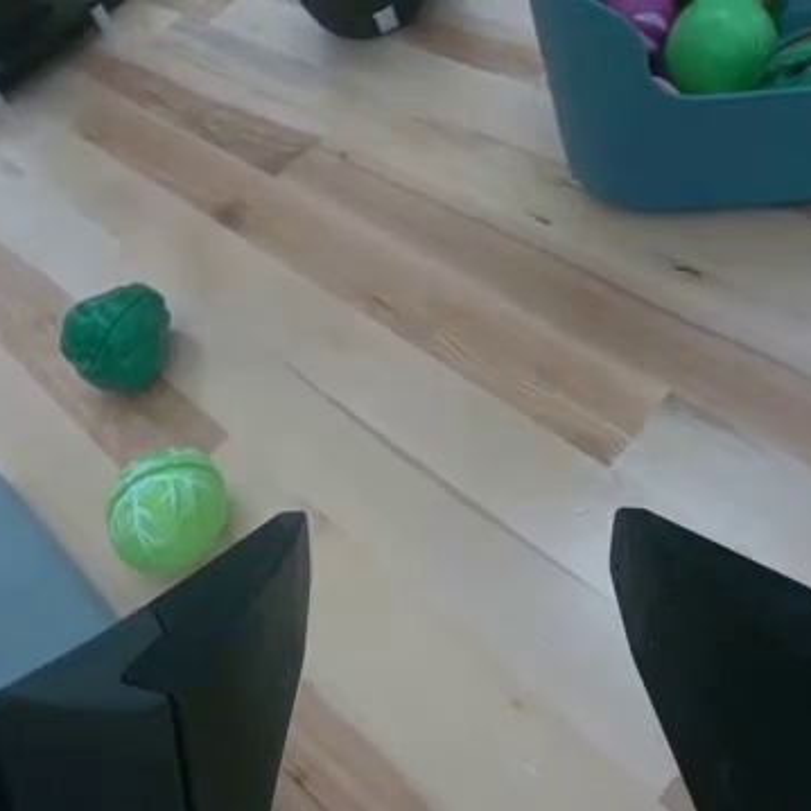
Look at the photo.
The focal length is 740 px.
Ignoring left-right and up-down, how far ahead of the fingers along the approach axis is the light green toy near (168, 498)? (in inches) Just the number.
6.3
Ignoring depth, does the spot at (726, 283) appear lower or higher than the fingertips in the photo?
higher
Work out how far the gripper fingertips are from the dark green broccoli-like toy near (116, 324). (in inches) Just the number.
11.1
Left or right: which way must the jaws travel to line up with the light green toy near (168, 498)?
left
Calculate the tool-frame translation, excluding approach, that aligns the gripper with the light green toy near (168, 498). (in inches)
left: 3.9, down: 3.0
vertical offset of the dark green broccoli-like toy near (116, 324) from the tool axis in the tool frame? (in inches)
down: 1.1
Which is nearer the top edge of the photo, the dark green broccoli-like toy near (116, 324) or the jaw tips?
the dark green broccoli-like toy near (116, 324)
